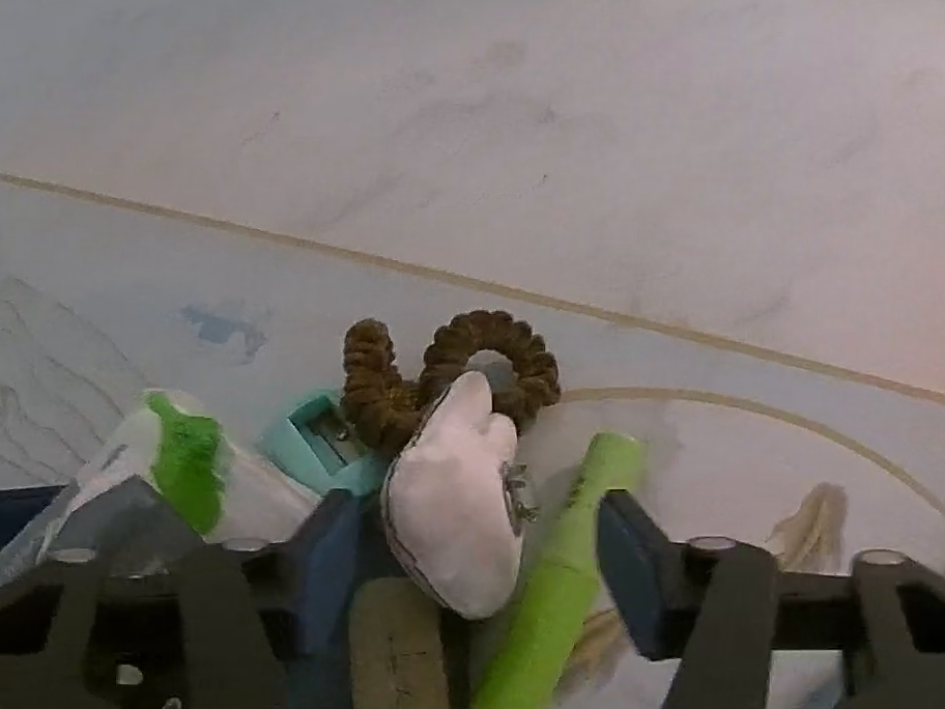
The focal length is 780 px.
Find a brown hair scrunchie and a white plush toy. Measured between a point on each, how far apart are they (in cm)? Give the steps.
Brown hair scrunchie: pixel (384, 405), depth: about 19.7 cm
White plush toy: pixel (448, 512), depth: about 16.5 cm
Gap in the image plane: about 2.7 cm
Depth gap = 19.7 - 16.5 = 3.2 cm
Distance = sqrt(gap in the image plane^2 + depth gap^2) = sqrt(2.7^2 + 3.2^2) = 4.2 cm
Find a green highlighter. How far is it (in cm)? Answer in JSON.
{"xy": [557, 597], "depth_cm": 17.9}
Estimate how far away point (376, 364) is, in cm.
20.7
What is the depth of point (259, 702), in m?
0.060
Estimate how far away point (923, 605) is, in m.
0.074
